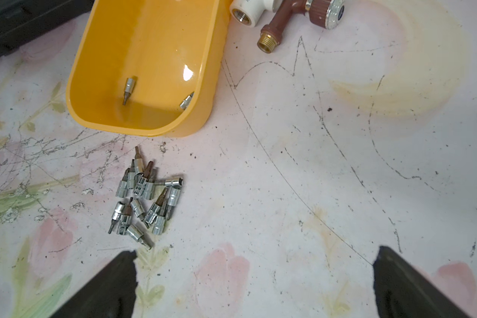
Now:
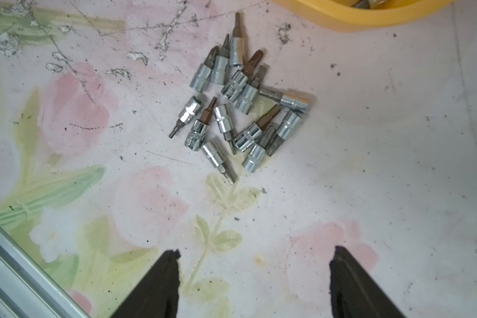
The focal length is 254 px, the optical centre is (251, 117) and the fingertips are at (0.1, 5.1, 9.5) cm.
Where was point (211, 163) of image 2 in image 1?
[135, 240]
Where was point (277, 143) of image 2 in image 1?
[170, 210]
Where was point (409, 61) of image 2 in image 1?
[227, 136]
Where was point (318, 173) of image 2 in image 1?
[200, 219]
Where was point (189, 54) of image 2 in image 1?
[115, 178]
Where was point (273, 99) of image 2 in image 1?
[163, 185]
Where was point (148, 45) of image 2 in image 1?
[93, 182]
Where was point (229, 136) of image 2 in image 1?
[142, 217]
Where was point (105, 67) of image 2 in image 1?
[69, 205]
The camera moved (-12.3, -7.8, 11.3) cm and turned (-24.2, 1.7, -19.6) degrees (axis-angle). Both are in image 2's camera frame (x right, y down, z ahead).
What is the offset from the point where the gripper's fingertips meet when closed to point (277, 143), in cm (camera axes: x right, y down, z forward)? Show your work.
Match in image 1: (170, 210)
Lens distortion: small
With the camera's turn undone = (170, 210) rotated by (24.2, -1.7, 19.6) degrees = (157, 69)
Parallax in x = 157 − 277 = -120 px
Pixels from centre = 157 − 251 = -94 px
Depth = (focal length × move right − pixels from centre × move ahead) / parallax = (254 × (-12.3) − (-94) × 11.3) / (-120) = (-3124.2 − (-1062.2)) / (-120) = -2062 / (-120) = 17.2 cm
Right of the camera ≈ 1.8 cm
Down from the camera ≈ 1.6 cm
From the fingertips = (right, down, depth) − fingertips = (1.8, 1.6, 17.2) − (0.1, 5.1, 9.5) = (1.7, -3.5, 7.7) cm
Would closing now pinch that exact spot? no
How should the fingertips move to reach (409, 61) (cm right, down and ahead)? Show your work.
Match in image 1: (227, 136)
Lens distortion: small
With the camera's turn undone = (227, 136) rotated by (24.2, -1.7, 19.6) degrees = (232, 15)
Parallax in x = 232 − 409 = -177 px
Pixels from centre = 232 − 251 = -19 px
Depth = (focal length × move right − pixels from centre × move ahead) / parallax = (254 × (-12.3) − (-19) × 11.3) / (-177) = (-3124.2 − (-214.7)) / (-177) = -2909.5 / (-177) = 16.4 cm
Right of the camera ≈ 10.2 cm
Down from the camera ≈ -3.4 cm
From the fingertips = (right, down, depth) − fingertips = (10.2, -3.4, 16.4) − (0.1, 5.1, 9.5) = (10.1, -8.5, 6.9) cm
Would closing now pinch that exact spot? no
